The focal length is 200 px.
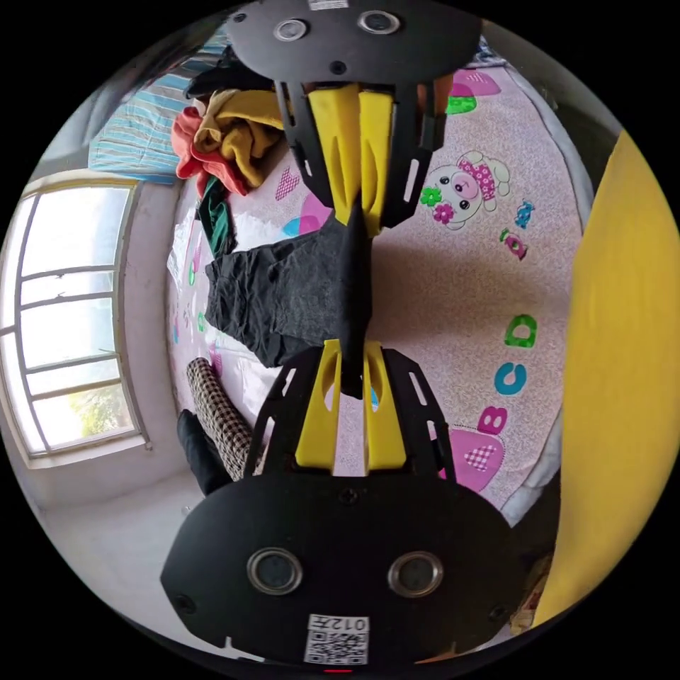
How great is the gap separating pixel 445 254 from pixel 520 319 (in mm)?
143

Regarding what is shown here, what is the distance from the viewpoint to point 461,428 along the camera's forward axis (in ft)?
0.865

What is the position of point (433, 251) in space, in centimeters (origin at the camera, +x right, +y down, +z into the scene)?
(13.6, -14.5, 26.5)

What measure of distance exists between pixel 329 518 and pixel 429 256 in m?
0.322

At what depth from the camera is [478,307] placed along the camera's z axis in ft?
0.783

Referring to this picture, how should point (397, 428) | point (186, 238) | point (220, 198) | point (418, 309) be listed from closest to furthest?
point (397, 428), point (418, 309), point (220, 198), point (186, 238)

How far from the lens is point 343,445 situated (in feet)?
1.312

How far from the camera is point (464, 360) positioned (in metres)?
0.258

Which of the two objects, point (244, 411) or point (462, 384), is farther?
point (244, 411)

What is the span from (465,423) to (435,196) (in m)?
0.359

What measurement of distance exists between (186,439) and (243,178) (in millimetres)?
1434

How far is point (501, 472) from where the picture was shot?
225 mm

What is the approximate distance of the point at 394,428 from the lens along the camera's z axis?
0.073m

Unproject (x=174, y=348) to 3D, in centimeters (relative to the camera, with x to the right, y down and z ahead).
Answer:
(-140.1, 1.6, 130.5)

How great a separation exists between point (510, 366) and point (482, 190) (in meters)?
0.265

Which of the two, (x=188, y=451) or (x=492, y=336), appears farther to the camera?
(x=188, y=451)

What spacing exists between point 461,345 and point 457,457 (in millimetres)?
184

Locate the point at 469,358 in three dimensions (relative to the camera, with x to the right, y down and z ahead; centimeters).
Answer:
(18.0, 1.6, 25.3)

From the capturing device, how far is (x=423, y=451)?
6.4 centimetres

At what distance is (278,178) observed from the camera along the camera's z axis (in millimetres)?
435

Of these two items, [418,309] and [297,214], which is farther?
[297,214]

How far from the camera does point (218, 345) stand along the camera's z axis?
716 millimetres

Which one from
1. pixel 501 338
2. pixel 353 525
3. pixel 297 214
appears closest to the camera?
pixel 353 525
